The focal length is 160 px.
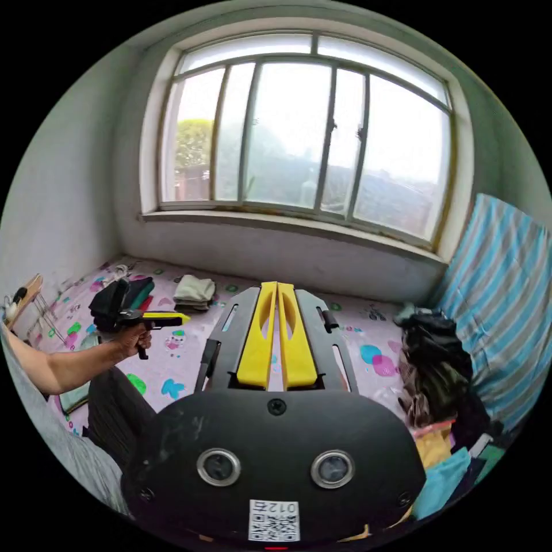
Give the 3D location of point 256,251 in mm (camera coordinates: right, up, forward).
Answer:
(-159, 228, 1233)

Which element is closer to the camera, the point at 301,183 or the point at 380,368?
the point at 380,368

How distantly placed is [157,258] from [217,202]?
3.032ft

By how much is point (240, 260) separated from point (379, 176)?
1.316 metres

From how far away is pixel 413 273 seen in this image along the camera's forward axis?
41.47 inches

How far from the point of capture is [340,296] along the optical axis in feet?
4.154

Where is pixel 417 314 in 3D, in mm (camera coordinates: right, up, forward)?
(914, -215, 805)

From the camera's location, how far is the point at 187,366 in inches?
26.25

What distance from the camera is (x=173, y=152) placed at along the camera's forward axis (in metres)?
1.092

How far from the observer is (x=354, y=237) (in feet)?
3.344

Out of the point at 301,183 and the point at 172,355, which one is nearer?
the point at 172,355

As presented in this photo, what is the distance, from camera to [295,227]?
1069 mm

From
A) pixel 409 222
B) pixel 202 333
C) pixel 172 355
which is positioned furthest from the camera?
pixel 409 222

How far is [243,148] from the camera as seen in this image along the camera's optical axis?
3.293ft

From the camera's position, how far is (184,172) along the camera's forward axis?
47.29 inches

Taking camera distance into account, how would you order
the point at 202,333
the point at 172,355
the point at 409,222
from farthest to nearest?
the point at 409,222, the point at 202,333, the point at 172,355

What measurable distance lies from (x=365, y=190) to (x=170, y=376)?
1.737 meters

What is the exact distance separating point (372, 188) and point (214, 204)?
1.331m

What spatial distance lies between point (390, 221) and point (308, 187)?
0.747m

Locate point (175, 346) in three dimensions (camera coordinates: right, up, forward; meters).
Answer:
(-0.565, -0.361, 0.748)

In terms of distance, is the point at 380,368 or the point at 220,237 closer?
the point at 380,368

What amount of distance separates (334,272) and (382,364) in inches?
28.82

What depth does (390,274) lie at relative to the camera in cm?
110.4
